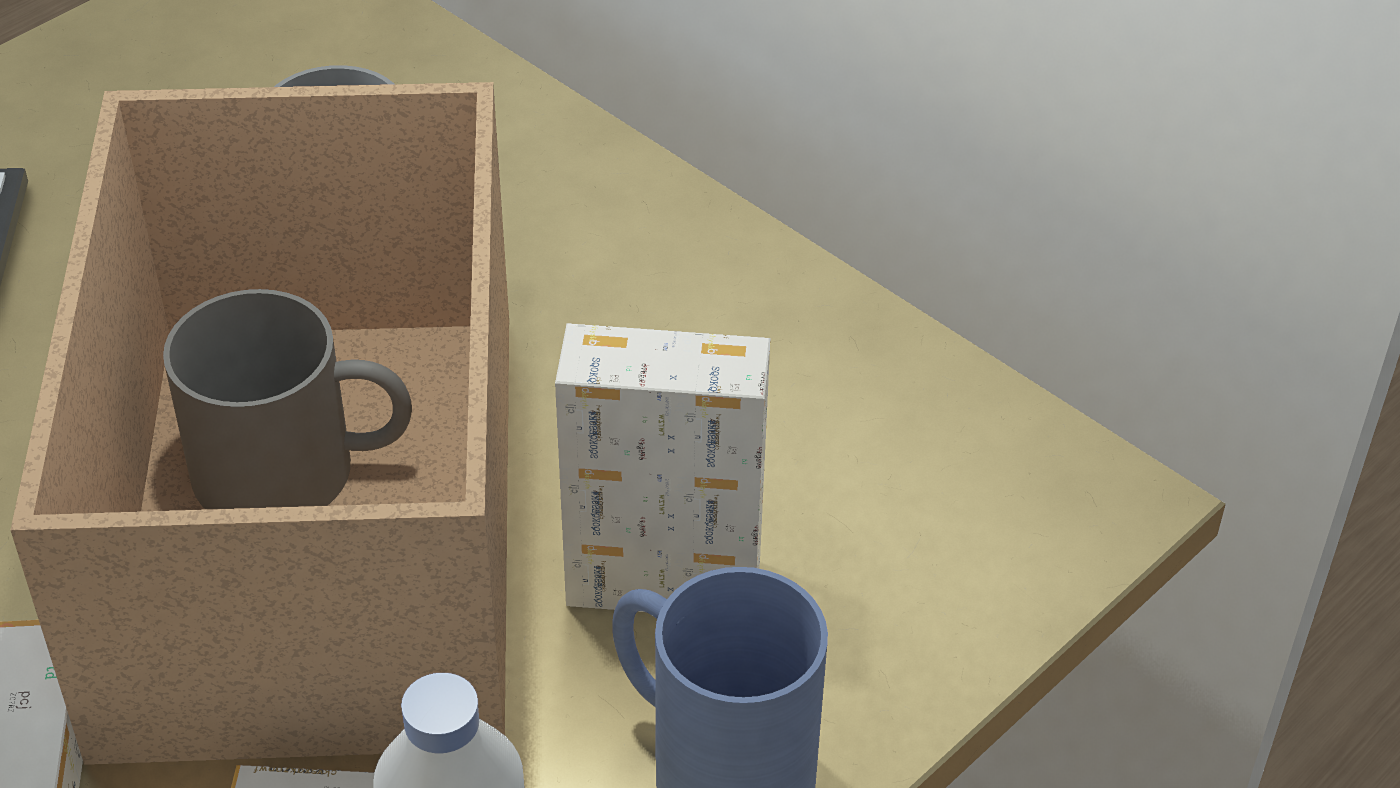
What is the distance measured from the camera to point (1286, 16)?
117.1cm

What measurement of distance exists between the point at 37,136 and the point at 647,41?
0.43 metres

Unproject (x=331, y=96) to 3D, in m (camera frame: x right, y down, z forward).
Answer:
(-0.190, -0.153, 1.163)

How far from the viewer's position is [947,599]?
1152mm

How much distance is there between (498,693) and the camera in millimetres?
1052

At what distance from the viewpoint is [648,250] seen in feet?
4.38

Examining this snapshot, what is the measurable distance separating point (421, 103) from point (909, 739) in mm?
409

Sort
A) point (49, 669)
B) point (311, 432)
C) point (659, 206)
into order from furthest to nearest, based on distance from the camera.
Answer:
point (659, 206) → point (311, 432) → point (49, 669)

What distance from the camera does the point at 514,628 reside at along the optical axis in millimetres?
1135

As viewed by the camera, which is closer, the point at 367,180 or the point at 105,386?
the point at 105,386

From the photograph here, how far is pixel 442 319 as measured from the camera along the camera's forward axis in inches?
50.38

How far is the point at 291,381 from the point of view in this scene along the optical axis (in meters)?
1.21

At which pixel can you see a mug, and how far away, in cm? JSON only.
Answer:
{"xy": [279, 430], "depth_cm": 112.9}

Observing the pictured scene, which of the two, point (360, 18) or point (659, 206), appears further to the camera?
point (360, 18)

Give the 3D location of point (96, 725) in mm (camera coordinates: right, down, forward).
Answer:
(-282, 155, 1053)

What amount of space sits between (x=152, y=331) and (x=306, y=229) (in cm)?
10.1

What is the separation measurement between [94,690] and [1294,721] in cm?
119.2

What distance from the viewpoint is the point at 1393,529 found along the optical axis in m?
2.07
